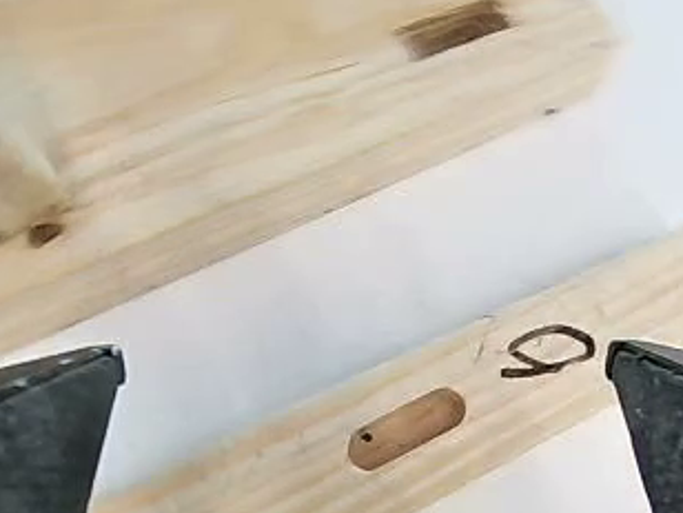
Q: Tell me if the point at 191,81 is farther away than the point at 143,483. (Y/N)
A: Y
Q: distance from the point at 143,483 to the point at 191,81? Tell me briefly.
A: Just about 4.2 in.
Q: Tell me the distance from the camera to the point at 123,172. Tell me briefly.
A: 6.9 in from the camera.
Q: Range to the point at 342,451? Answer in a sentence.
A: The camera is 5.9 in from the point at 342,451.
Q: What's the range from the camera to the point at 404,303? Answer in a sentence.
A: The camera is 7.2 in from the point at 404,303.
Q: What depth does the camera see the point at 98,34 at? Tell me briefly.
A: About 7.6 in from the camera.
